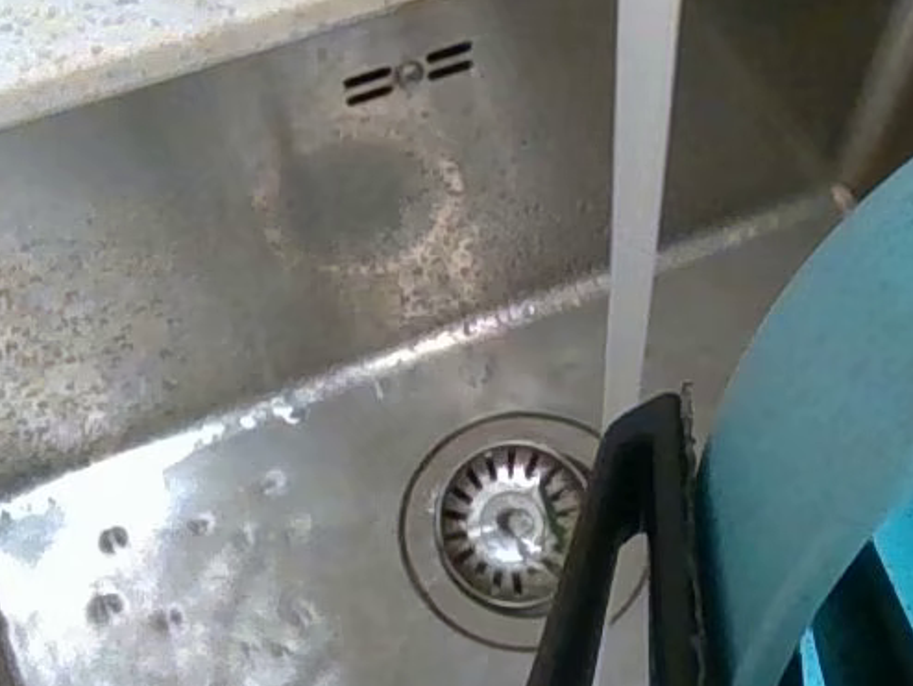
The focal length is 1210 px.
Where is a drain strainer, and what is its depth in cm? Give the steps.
Position in the image: (498, 483)
Endpoints: (456, 629), (518, 414)
Span in the image = √((518 − 456)² + (629 − 414)²) = 224 px
Physical span ≈ 11.1 cm
Distance from the camera = focal length × physical span ÷ span in the image = 1210 × 11.1 ÷ 224 = 60.0 cm
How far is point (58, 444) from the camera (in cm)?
53.2
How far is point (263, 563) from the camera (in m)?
0.55
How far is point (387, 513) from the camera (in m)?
0.56
